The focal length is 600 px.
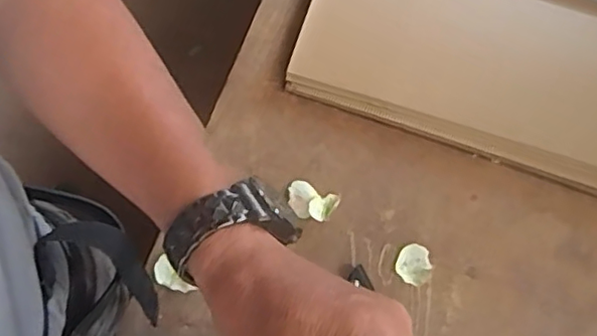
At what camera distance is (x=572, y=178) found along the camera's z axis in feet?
2.131

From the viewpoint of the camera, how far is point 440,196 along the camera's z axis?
0.653 metres

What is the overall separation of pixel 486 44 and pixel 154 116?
0.506m

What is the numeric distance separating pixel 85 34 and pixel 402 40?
17.53 inches

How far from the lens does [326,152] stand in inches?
25.93

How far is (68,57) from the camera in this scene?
32.5 centimetres

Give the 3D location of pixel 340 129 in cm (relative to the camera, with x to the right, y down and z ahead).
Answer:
(4.9, -4.4, 67.0)

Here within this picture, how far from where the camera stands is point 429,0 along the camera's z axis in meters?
0.722

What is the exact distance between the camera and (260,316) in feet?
0.840

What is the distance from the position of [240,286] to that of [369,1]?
1.716 feet

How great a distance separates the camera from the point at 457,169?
0.665 m

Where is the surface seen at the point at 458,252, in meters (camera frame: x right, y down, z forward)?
(0.170, 0.088, 0.627)

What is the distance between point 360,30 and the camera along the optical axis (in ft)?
2.283

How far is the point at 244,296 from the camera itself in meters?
0.268

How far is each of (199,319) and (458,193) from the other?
305mm

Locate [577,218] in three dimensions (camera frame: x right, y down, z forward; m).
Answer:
(0.307, 0.055, 0.645)
